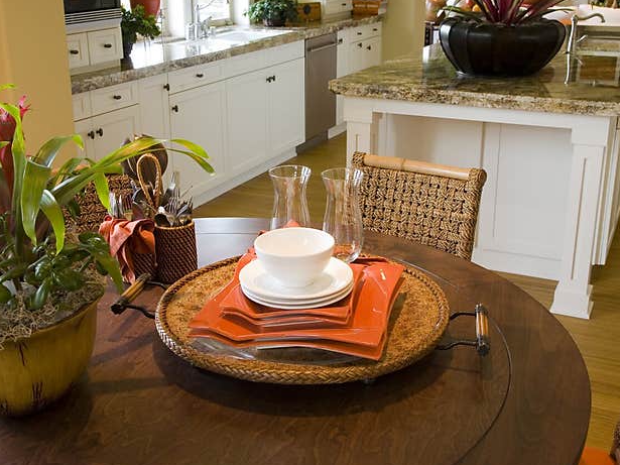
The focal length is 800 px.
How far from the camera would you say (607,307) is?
335cm

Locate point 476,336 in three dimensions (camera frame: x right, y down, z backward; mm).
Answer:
(287, 180, -1384)

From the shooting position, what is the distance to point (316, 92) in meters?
5.84

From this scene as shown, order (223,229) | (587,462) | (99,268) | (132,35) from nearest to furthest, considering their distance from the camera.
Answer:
1. (99,268)
2. (587,462)
3. (223,229)
4. (132,35)

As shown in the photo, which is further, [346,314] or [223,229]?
[223,229]

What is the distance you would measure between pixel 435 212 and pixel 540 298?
4.98 feet

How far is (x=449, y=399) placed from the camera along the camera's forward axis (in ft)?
4.07

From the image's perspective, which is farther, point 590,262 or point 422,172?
point 590,262

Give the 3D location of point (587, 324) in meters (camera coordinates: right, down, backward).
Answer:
(1.10, 0.37, -3.20)

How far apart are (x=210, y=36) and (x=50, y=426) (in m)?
4.40

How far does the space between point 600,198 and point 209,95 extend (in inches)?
90.3

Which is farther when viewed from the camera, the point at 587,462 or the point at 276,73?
the point at 276,73

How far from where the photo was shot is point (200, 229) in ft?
6.56

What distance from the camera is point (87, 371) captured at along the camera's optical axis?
132 centimetres

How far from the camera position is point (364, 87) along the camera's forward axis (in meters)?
3.31

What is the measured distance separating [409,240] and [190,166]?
265 cm

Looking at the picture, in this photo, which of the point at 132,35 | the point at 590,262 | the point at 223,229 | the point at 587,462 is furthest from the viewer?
the point at 132,35

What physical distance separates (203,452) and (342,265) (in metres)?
0.48

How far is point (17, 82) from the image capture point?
9.33 ft

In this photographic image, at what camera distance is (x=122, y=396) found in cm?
124

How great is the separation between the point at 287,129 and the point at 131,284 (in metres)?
4.05

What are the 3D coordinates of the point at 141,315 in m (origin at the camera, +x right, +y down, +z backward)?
(-0.32, 0.16, -1.53)

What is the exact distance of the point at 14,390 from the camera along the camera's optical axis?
1139mm
